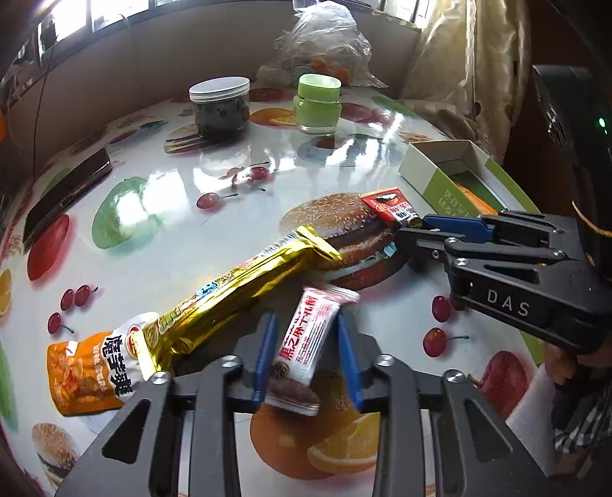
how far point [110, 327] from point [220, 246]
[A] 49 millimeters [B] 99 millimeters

B

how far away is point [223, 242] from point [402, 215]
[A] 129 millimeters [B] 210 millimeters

A

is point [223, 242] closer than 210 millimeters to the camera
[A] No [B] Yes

B

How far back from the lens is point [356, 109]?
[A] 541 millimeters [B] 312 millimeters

B

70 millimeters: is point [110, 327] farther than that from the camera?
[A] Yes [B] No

A

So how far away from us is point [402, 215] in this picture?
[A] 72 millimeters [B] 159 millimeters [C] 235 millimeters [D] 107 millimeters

B

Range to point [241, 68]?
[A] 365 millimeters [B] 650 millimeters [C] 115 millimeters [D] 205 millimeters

A

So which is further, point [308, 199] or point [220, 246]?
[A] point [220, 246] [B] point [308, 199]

B

